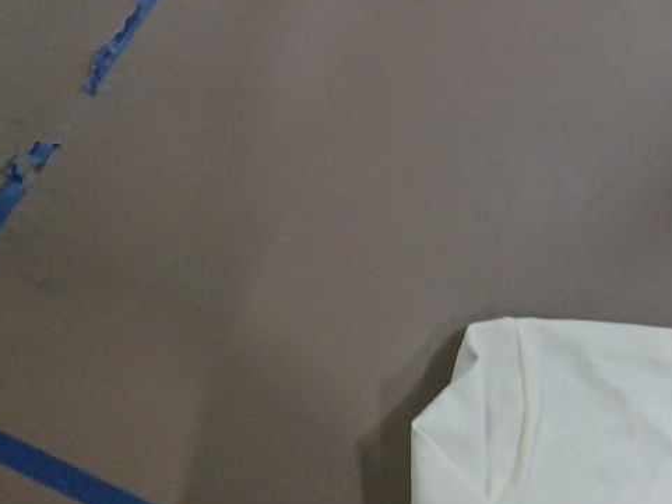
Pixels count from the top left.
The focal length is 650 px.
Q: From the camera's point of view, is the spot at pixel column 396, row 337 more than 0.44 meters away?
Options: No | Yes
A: No
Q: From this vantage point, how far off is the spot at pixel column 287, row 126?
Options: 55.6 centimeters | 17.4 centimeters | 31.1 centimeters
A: 31.1 centimeters
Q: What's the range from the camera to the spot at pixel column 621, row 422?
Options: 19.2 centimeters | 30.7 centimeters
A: 30.7 centimeters
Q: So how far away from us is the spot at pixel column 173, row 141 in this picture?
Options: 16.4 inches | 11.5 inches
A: 11.5 inches
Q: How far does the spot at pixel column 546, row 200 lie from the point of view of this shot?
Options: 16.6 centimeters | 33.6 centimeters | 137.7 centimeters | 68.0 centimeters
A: 33.6 centimeters
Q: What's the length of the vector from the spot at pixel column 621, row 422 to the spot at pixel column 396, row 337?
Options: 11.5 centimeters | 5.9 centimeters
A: 11.5 centimeters
